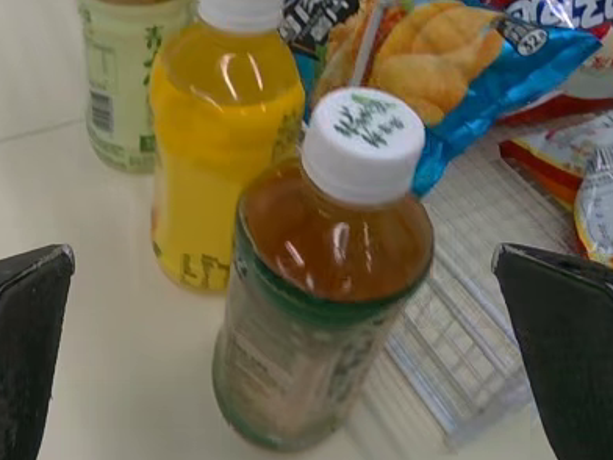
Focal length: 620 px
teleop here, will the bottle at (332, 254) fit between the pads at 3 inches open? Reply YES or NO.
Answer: YES
